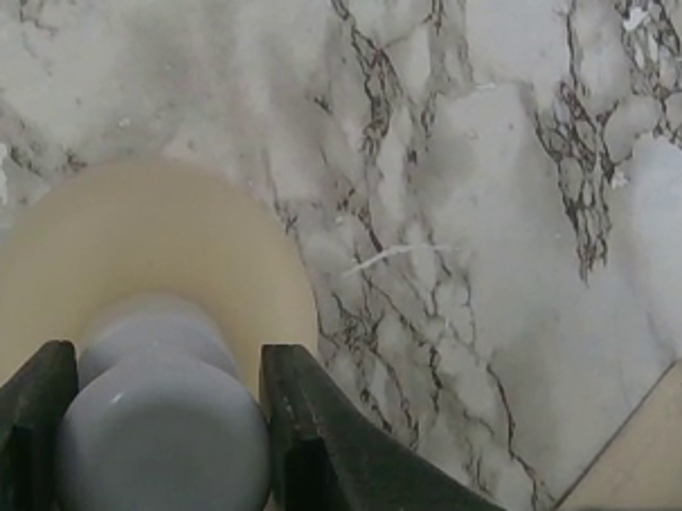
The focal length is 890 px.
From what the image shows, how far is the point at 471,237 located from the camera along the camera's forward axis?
32.2 centimetres

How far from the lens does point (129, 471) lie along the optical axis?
0.11 m

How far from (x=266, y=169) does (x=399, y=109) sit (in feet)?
0.16

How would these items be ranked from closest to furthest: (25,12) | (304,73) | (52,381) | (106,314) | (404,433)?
(52,381) → (106,314) → (25,12) → (304,73) → (404,433)

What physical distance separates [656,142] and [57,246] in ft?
0.76

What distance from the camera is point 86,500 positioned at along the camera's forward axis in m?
0.11

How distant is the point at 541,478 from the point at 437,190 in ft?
0.38

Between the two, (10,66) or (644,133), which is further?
(644,133)

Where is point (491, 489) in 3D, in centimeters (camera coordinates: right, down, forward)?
(5.5, 8.6, 33.9)

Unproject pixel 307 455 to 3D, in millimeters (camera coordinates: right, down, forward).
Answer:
(-4, 22, 98)

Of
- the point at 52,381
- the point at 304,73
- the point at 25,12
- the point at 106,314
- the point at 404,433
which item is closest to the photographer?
the point at 52,381

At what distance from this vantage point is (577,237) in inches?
12.99

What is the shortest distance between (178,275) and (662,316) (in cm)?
22.3

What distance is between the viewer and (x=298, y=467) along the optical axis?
100 mm

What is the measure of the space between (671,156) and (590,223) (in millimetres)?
37

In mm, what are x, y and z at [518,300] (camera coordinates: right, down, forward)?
(62, 16, 329)

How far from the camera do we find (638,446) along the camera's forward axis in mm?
342

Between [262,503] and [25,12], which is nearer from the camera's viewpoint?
[262,503]

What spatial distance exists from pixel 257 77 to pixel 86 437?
8.01 inches

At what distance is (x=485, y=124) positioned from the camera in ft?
1.04

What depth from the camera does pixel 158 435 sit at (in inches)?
4.44

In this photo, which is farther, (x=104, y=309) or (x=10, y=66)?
(x=10, y=66)

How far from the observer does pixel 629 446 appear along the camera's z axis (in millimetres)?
343
